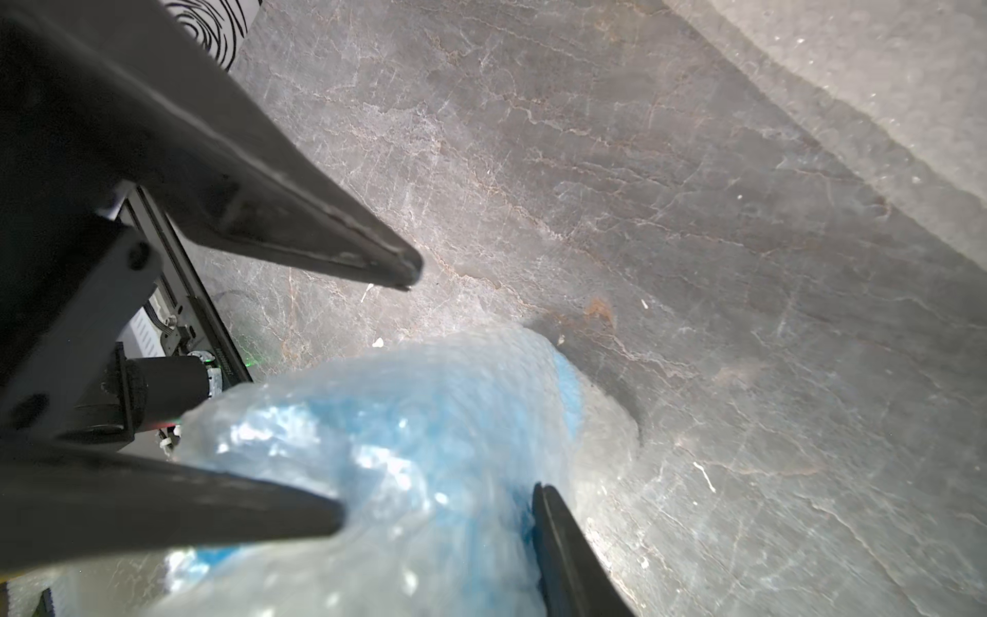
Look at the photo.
tool tip to the bubble wrap sheet at pixel 430,532: 3.7 cm
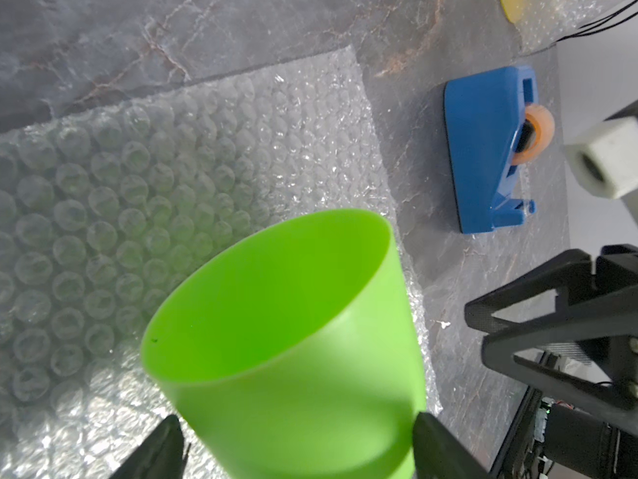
tool tip to the bubble wrap at pixel 13,248: 9.6 cm
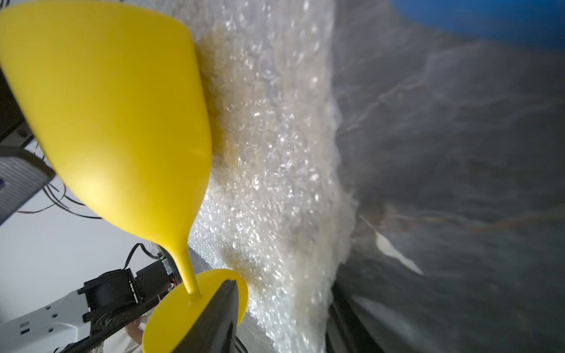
tool tip to the bubble wrap sheet at pixel 273,226: 3.1 cm
